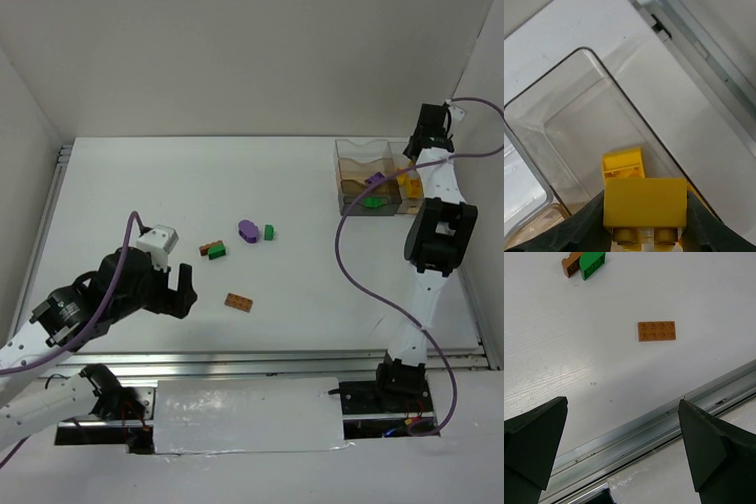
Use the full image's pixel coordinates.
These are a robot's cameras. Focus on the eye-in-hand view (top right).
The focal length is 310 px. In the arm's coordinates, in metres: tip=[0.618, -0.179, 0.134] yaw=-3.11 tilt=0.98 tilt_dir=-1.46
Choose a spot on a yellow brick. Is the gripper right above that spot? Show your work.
Yellow brick: pixel (644, 203)
Spot straight below the gripper: (647, 197)
Offset right in the image ≈ 0.003 m
Offset up in the image ≈ -0.002 m
Image right, in the arm's axes = (cos(yaw), sin(yaw)) = (cos(-3.11), sin(-3.11)) = (-1.000, -0.032)
Image up, in the arm's axes = (-sin(yaw), cos(yaw)) = (0.032, -1.000)
Move = offset right * image right + offset up * image up = 0.003 * (-1.000, -0.032) + (-0.002) * (0.032, -1.000) = (-0.003, 0.002) m
Goal = tip + move = (0.618, -0.179) + (-0.003, 0.002) = (0.615, -0.177) m
Distance to move = sqrt((-0.003)^2 + 0.002^2) = 0.004 m
Lined up (within 0.02 m)? 0.004 < 0.02, so yes
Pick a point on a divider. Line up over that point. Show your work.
Divider: pixel (531, 156)
Spot straight below the gripper: (647, 197)
Offset right in the image ≈ -0.088 m
Offset up in the image ≈ 0.026 m
Image right, in the arm's axes = (cos(yaw), sin(yaw)) = (cos(-3.11), sin(-3.11)) = (-1.000, -0.032)
Image up, in the arm's axes = (-sin(yaw), cos(yaw)) = (0.032, -1.000)
Move = offset right * image right + offset up * image up = -0.088 * (-1.000, -0.032) + 0.026 * (0.032, -1.000) = (0.089, -0.023) m
Goal = tip + move = (0.618, -0.179) + (0.089, -0.023) = (0.707, -0.202) m
Distance to move = sqrt(0.089^2 + (-0.023)^2) = 0.092 m
Lined up already (within 0.02 m)? 0.092 >= 0.02, so no
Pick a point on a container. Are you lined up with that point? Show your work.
Container: pixel (574, 137)
Spot straight below the gripper: (647, 197)
Offset right in the image ≈ -0.081 m
Offset up in the image ≈ 0.049 m
Image right, in the arm's axes = (cos(yaw), sin(yaw)) = (cos(-3.11), sin(-3.11)) = (-1.000, -0.032)
Image up, in the arm's axes = (-sin(yaw), cos(yaw)) = (0.032, -1.000)
Move = offset right * image right + offset up * image up = -0.081 * (-1.000, -0.032) + 0.049 * (0.032, -1.000) = (0.083, -0.046) m
Goal = tip + move = (0.618, -0.179) + (0.083, -0.046) = (0.701, -0.225) m
Distance to move = sqrt(0.083^2 + (-0.046)^2) = 0.095 m
Lined up (within 0.02 m)? 0.095 >= 0.02, so no
